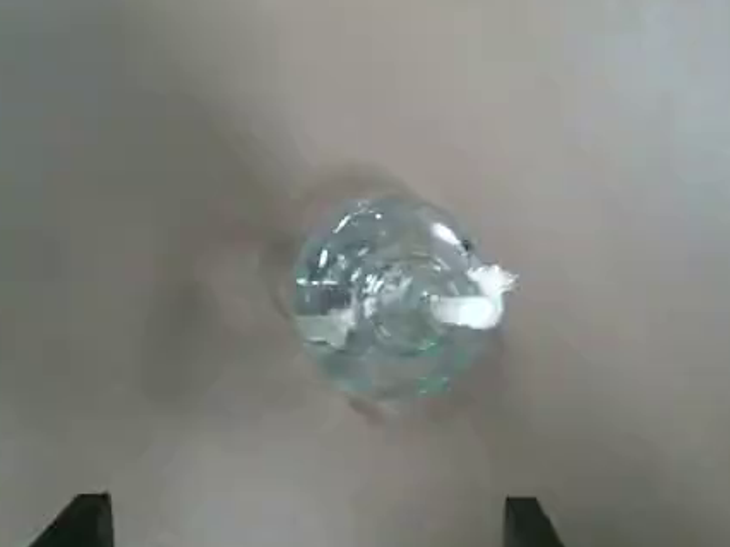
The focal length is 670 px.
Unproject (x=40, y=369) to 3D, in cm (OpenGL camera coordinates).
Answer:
(-12.5, -3.7, -25.1)

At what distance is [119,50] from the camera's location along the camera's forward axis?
259 millimetres

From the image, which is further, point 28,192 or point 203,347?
point 203,347

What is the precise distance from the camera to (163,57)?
0.265 m

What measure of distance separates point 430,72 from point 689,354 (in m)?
0.207

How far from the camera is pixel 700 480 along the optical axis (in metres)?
0.367

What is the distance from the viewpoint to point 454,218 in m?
0.311

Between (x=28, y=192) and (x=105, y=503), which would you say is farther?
(x=28, y=192)

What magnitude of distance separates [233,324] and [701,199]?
25.8 cm

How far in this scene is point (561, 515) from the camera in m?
0.336

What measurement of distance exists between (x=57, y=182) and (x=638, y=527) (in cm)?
33.0

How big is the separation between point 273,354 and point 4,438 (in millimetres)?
109

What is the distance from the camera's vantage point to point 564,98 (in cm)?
33.0

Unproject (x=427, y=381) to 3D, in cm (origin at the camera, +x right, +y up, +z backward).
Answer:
(2.9, -5.0, -30.7)

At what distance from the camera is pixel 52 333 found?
0.253 meters

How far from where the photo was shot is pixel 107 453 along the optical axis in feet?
0.854

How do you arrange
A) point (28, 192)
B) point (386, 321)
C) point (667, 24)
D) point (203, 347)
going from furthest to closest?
1. point (667, 24)
2. point (386, 321)
3. point (203, 347)
4. point (28, 192)

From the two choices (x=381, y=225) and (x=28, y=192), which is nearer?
(x=28, y=192)

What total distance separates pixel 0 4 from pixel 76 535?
0.210 m

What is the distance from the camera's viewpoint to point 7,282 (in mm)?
247

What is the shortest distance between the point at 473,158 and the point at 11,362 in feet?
0.707

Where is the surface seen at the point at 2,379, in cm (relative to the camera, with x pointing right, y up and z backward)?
(-13.8, -4.0, -24.7)

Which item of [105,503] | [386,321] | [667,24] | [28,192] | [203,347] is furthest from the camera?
[667,24]
